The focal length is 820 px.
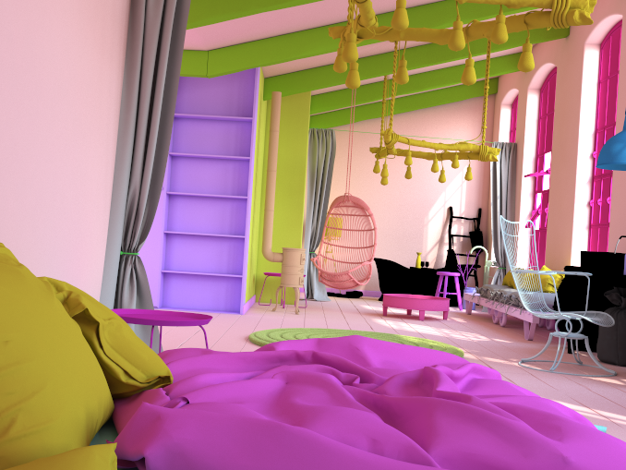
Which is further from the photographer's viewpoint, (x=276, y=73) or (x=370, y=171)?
(x=370, y=171)

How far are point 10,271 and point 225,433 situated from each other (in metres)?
0.83

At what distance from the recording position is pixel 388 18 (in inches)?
352

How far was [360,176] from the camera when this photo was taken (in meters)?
15.2

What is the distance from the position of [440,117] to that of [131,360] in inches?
512

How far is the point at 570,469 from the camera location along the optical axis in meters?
2.26

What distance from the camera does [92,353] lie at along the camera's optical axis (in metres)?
2.50

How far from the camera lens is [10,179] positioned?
10.8 feet

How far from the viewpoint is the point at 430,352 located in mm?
3663

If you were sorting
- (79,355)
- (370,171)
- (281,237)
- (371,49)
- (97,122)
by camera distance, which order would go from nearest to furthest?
(79,355)
(97,122)
(371,49)
(281,237)
(370,171)

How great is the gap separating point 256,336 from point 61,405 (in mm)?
5118

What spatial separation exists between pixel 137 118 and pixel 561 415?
349 centimetres

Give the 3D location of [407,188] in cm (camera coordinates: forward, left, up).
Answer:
(1518, -173, 85)

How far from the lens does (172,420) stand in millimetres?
2117

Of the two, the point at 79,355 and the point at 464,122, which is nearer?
the point at 79,355

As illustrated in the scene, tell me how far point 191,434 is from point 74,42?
8.57 feet

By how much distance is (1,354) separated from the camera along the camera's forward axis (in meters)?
2.01

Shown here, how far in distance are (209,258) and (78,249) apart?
5553 millimetres

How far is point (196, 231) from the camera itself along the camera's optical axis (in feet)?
32.5

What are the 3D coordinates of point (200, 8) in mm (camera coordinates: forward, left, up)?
(6887, 950, 1914)

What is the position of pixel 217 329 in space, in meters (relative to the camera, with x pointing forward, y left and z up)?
(7.97, 0.94, -0.92)

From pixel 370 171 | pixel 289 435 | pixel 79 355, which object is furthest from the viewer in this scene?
pixel 370 171

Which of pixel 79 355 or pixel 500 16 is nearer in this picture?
pixel 79 355
